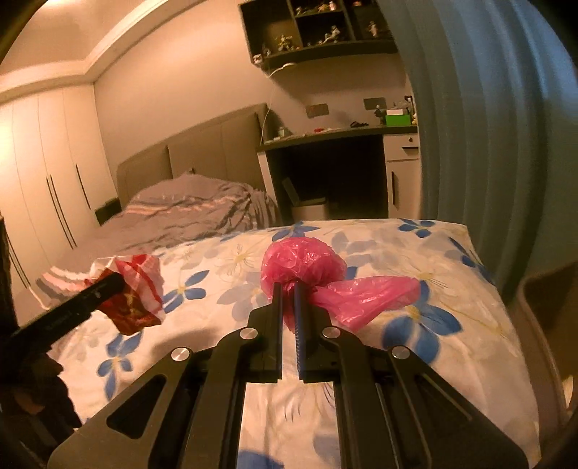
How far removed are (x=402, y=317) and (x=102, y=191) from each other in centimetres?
311.5

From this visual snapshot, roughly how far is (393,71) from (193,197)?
5.822 feet

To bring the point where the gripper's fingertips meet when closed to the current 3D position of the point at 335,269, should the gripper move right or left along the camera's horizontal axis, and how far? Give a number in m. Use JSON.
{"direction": "right", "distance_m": 0.029}

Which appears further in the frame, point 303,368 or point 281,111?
point 281,111

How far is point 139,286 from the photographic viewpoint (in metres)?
0.17

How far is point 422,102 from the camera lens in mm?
784

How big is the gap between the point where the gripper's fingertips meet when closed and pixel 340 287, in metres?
0.03

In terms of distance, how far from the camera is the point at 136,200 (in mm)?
1502

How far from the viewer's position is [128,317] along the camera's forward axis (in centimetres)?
16.2

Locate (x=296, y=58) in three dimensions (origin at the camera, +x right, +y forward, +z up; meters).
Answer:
(0.057, 1.231, 1.273)

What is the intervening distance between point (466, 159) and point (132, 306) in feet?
3.06

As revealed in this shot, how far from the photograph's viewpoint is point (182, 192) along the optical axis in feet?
4.79

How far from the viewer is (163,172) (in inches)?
68.36

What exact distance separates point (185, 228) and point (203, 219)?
4.54 inches

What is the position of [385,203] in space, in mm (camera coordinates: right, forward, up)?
(591, 1265, 201)

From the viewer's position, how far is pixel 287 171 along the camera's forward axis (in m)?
1.53

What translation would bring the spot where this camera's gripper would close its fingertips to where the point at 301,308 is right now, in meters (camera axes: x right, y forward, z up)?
(0.005, -0.029, 0.003)

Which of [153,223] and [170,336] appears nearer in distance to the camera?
[170,336]

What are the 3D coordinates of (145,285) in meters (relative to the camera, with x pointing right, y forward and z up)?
(-0.137, 0.181, -0.047)

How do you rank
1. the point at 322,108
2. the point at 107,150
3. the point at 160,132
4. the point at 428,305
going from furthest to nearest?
the point at 107,150
the point at 160,132
the point at 322,108
the point at 428,305

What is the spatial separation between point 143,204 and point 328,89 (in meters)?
1.68

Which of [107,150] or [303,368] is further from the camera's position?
[107,150]

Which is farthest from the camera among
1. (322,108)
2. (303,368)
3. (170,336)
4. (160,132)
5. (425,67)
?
(160,132)

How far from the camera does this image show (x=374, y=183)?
4.224ft

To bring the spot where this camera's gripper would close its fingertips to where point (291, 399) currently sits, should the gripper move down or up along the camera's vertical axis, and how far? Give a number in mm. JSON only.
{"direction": "down", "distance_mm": 88}

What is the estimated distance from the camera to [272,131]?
1553mm

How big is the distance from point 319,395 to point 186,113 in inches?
85.49
